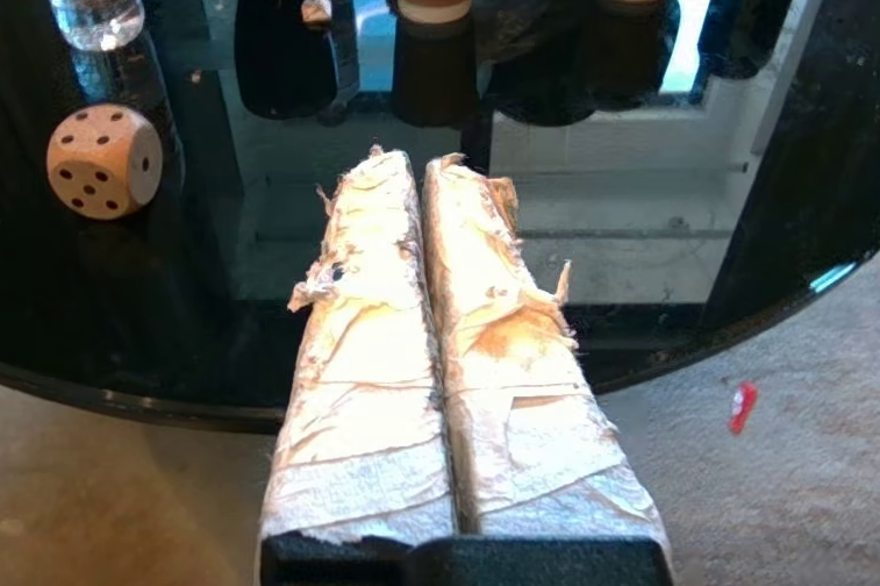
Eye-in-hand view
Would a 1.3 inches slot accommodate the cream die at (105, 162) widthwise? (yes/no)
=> No
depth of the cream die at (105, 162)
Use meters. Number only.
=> 0.418
